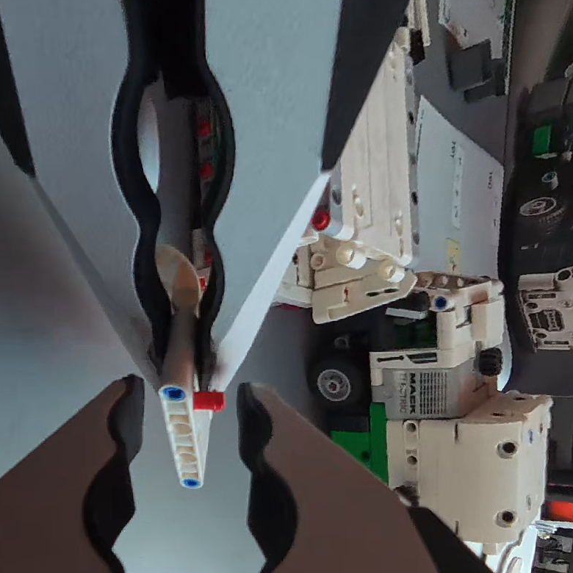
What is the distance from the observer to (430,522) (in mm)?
89

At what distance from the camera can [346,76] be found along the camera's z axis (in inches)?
5.08

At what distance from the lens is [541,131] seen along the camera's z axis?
0.560 metres

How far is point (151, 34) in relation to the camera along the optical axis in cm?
14.9

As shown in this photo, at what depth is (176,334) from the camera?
0.486 feet

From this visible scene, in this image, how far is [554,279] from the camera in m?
0.530
